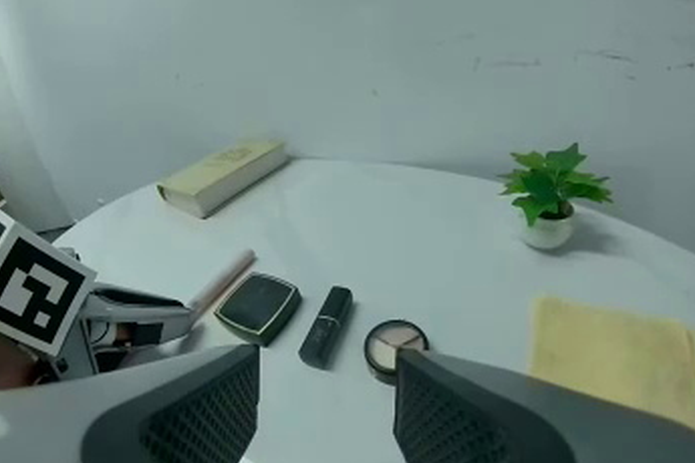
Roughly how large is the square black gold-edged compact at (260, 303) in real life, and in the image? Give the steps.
Actual span ≈ 6.6 cm
Opposite edges: (237, 333), (280, 279)
Span in the image = √((280 - 237)² + (333 - 279)²) = 69 px
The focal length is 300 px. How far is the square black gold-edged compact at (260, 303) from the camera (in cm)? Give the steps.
Depth = focal length · actual span / span in the image = 300 · 6.6 / 69 = 28.7 cm
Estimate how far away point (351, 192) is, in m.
0.47
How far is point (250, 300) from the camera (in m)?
0.28
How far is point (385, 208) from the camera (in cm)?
41.5
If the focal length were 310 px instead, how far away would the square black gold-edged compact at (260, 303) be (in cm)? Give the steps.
Depth = focal length · actual span / span in the image = 310 · 6.6 / 69 = 29.7 cm
